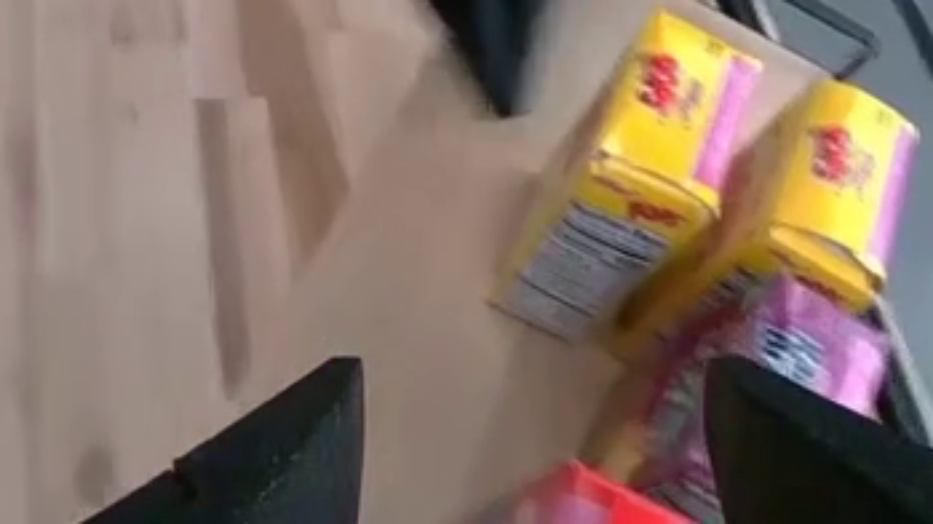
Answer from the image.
[request] Whether the yellow box seen at column 816, row 183 is to the gripper's right.
[reply] Yes.
[request] If the end effector travels 6.8 centimetres straight along where it's pointed, does it stop short of the yellow box seen at column 816, row 183?
[reply] Yes.
